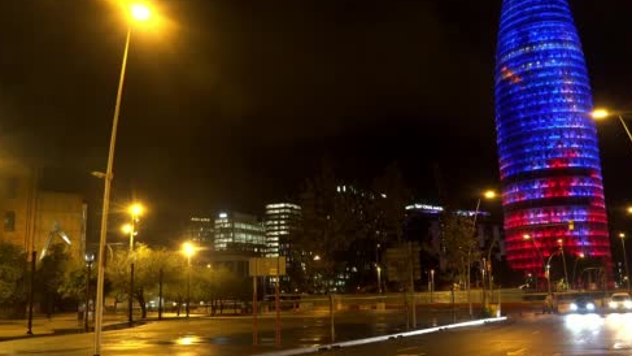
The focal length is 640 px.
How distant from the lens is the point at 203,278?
6929 cm

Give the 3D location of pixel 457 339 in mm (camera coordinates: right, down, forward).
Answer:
(6734, 7703, 31087)

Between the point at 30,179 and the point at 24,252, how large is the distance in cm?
1556

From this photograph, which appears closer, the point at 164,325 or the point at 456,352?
the point at 456,352

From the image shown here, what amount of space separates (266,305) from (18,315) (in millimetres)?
25637

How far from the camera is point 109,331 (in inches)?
1533

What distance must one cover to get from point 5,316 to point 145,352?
41587mm

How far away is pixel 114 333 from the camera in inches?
1477

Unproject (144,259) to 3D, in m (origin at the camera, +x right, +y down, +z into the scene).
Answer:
(-16.20, 7.67, 60.51)

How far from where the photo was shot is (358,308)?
7469cm

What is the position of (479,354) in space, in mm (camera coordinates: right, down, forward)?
(5748, 6190, 22985)

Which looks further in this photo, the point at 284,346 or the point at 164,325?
the point at 164,325

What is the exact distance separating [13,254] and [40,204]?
25.6 metres

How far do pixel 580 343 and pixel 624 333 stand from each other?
24.0ft

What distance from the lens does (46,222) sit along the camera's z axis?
78.5 m

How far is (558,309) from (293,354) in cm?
5345

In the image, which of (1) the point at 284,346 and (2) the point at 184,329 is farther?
(2) the point at 184,329

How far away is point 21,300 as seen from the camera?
59863 mm

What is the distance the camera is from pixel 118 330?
4040cm

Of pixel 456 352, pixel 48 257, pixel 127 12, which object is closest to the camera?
pixel 127 12

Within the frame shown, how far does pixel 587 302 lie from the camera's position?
65375 mm

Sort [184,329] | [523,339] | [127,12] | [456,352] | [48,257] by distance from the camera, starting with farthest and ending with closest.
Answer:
[48,257] → [184,329] → [523,339] → [456,352] → [127,12]

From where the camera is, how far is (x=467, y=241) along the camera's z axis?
249 feet
